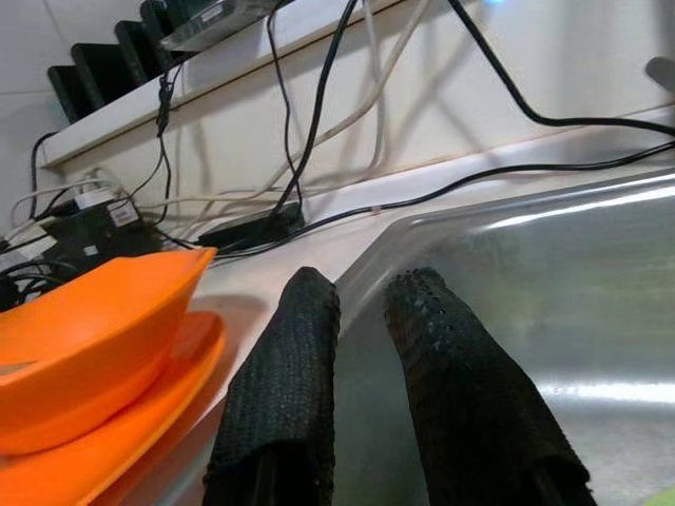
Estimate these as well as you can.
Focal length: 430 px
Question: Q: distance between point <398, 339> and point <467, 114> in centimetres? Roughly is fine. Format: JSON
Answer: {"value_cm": 40}

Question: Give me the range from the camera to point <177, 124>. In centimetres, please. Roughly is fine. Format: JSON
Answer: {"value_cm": 60}

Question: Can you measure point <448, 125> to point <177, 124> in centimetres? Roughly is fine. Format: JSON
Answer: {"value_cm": 39}

